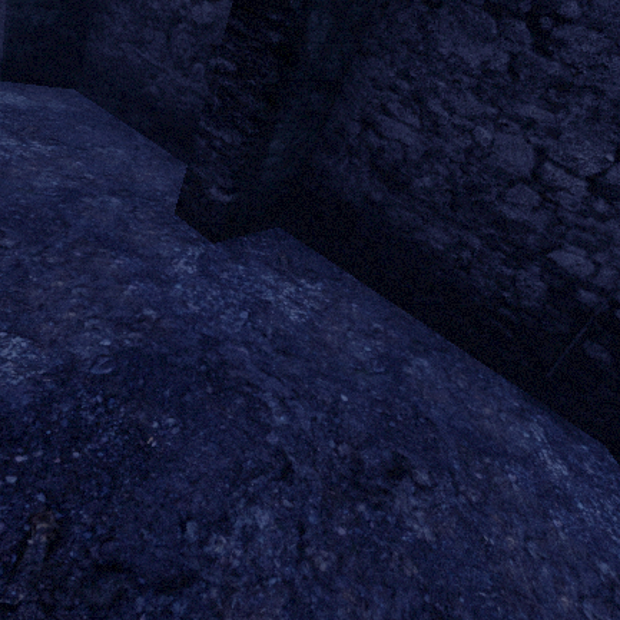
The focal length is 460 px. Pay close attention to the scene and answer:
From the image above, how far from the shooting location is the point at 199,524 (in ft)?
7.42

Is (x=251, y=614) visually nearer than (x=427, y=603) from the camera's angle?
Yes

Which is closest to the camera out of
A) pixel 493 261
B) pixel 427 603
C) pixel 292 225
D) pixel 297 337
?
pixel 427 603

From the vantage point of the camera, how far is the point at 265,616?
82.6 inches

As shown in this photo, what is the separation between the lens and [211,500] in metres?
2.38

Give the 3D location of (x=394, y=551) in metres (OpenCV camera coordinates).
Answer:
(0.43, 1.24, 2.62)

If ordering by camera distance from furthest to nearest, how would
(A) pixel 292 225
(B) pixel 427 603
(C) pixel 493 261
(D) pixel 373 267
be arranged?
1. (A) pixel 292 225
2. (D) pixel 373 267
3. (C) pixel 493 261
4. (B) pixel 427 603

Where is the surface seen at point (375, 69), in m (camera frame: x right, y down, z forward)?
(0.65, -2.39, 4.32)

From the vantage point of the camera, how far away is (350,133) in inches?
183

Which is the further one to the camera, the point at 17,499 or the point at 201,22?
the point at 201,22

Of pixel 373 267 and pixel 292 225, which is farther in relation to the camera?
pixel 292 225

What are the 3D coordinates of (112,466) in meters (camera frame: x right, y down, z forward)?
(-0.98, 0.75, 2.28)

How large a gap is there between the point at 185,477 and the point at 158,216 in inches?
112

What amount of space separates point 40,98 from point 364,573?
666cm

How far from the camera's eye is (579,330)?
13.8 ft

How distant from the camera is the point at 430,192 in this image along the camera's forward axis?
4.45 metres

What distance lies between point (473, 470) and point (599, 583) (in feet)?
2.76

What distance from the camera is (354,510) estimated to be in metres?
2.72

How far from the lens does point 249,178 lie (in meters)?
4.27

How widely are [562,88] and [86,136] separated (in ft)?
16.8

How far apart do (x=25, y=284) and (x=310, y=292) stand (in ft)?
7.99

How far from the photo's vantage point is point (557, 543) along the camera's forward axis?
3200 millimetres

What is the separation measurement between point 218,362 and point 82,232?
5.66 feet
